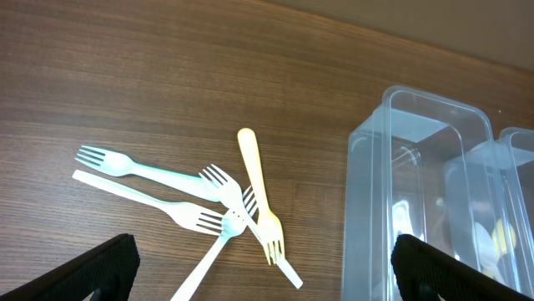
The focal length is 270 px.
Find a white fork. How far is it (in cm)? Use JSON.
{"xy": [195, 217], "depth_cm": 29.2}
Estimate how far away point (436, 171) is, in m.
0.383
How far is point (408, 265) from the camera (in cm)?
8.6
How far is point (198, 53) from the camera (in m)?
0.367
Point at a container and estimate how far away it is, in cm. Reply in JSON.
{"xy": [425, 191], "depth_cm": 36.9}
